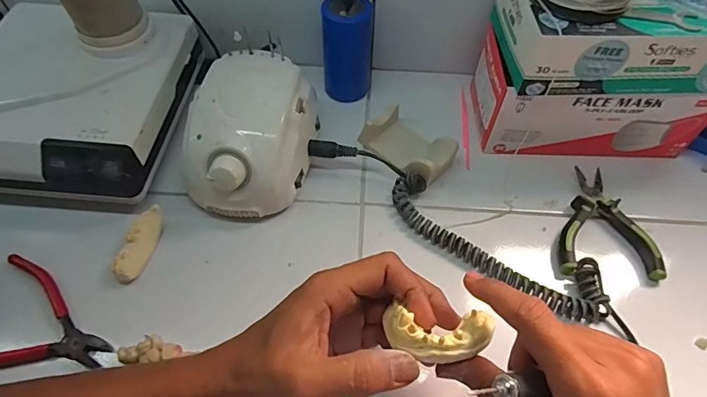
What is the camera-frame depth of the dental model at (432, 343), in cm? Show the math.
Edges: (382, 323), (494, 335)
Actual size across the line of sight ≈ 6.8 cm
Size in the image = √((494 - 382)² + (335 - 323)²) = 113 px
Focal length ≈ 450 px
Depth = focal length × actual size / size in the image = 450 × 6.8 / 113 = 27.1 cm
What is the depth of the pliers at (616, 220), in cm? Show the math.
Edges: (575, 165), (574, 270)
Actual size across the line of sight ≈ 9.6 cm
Size in the image = √((575 - 574)² + (270 - 165)²) = 105 px
Depth = focal length × actual size / size in the image = 450 × 9.6 / 105 = 41.1 cm
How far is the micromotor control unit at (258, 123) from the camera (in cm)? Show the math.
Edges: (250, 50), (250, 217)
Actual size across the line of sight ≈ 15.5 cm
Size in the image = 217 - 50 = 167 px
Depth = focal length × actual size / size in the image = 450 × 15.5 / 167 = 41.8 cm
